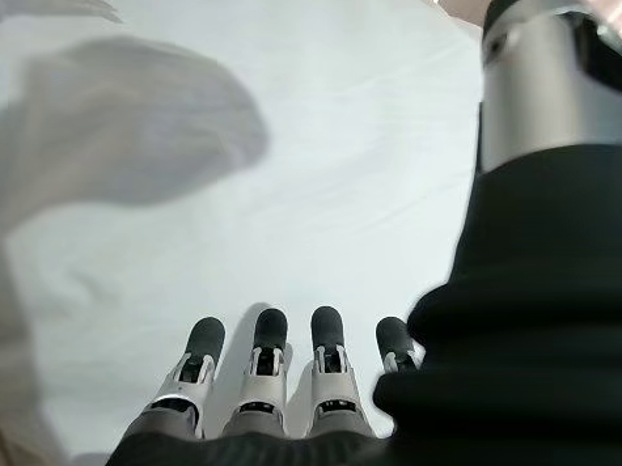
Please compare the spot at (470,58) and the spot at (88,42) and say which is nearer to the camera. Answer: spot at (88,42)
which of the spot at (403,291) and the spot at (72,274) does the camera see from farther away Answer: spot at (403,291)
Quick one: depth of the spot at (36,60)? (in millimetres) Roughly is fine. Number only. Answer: 268
